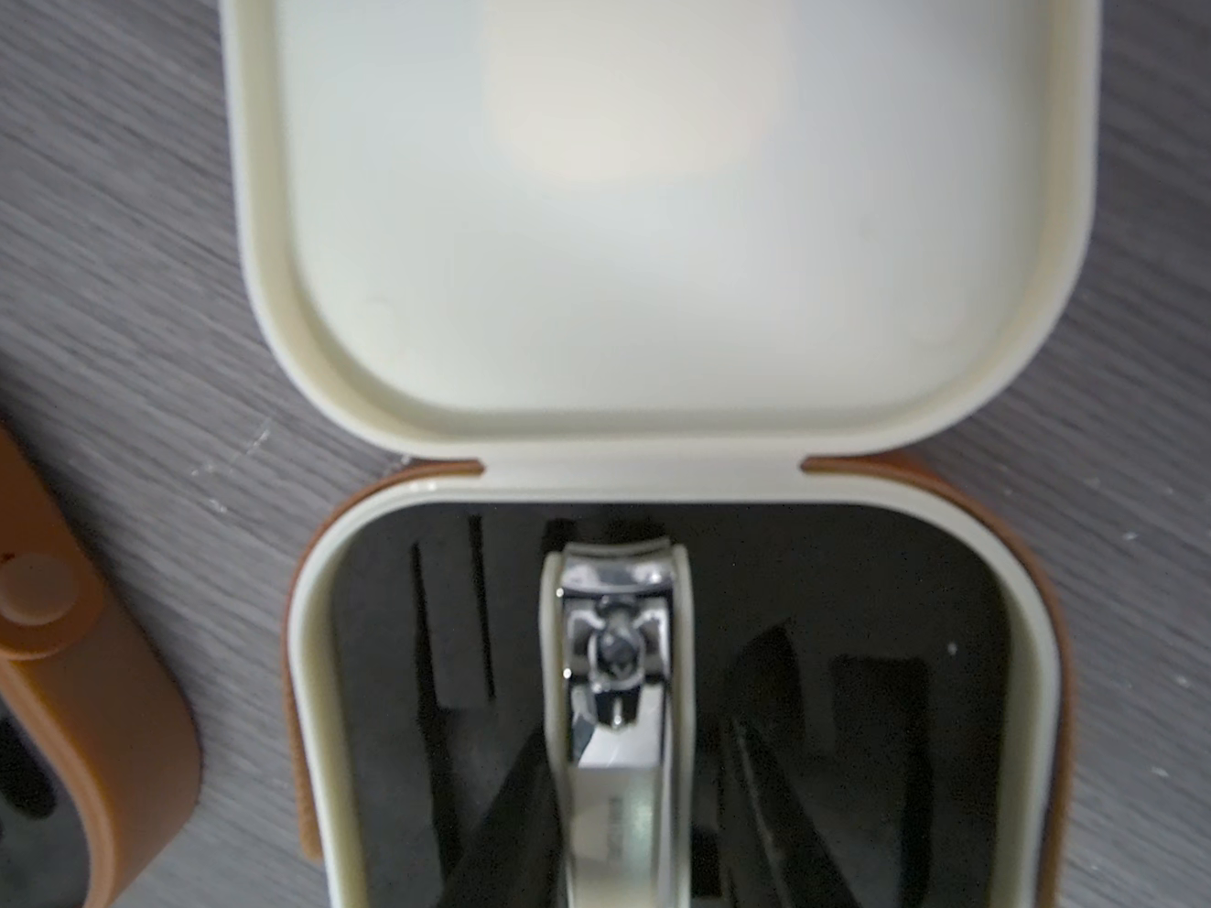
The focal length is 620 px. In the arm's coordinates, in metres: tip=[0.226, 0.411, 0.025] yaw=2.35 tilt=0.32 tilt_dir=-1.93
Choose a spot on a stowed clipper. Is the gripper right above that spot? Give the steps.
Stowed clipper: at (618, 665)
Where the gripper would land: (671, 750)
Gap right in the image ~ -0.006 m
Gap up in the image ~ 0.020 m
Image right, in the arm's axes = (cos(yaw), sin(yaw)) = (cos(2.35), sin(2.35)) = (-0.703, 0.711)
Image up, in the arm's axes = (-sin(yaw), cos(yaw)) = (-0.711, -0.703)
Move = gap right * image right + gap up * image up = -0.006 * (-0.703, 0.711) + 0.020 * (-0.711, -0.703) = (-0.010, -0.018) m
New position = tip + move = (0.226, 0.411) + (-0.010, -0.018) = (0.216, 0.393) m
Length of the move = sqrt((-0.010)**2 + (-0.018)**2) = 0.021 m
Lined up (within 0.02 m)? 0.021 >= 0.02, so no
